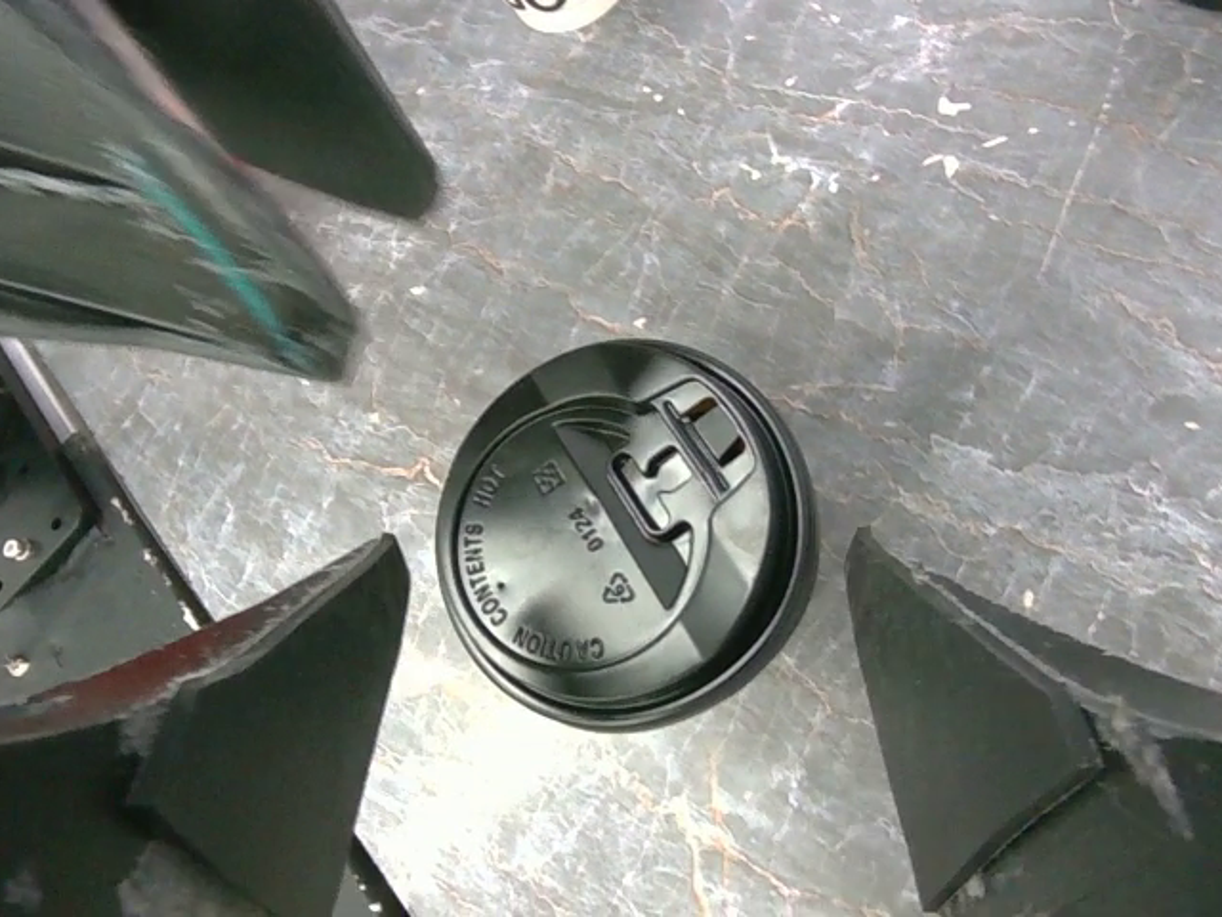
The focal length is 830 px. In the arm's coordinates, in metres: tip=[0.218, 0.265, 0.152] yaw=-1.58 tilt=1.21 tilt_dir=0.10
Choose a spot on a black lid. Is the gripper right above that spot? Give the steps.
Black lid: at (623, 524)
Where the gripper would land: (662, 576)
Offset right in the picture: about -0.009 m
Offset up in the picture: about 0.012 m
Picture right, in the arm's axes = (cos(yaw), sin(yaw)) = (cos(-1.58), sin(-1.58)) = (-0.009, -1.000)
Picture up, in the arm's axes = (-sin(yaw), cos(yaw)) = (1.000, -0.009)
Move = offset right * picture right + offset up * picture up = -0.009 * (-0.009, -1.000) + 0.012 * (1.000, -0.009) = (0.012, 0.009) m
Goal = tip + move = (0.218, 0.265) + (0.012, 0.009) = (0.230, 0.274) m
Distance to move = sqrt(0.012^2 + 0.009^2) = 0.015 m
Lined up (within 0.02 m)? 0.015 < 0.02, so yes
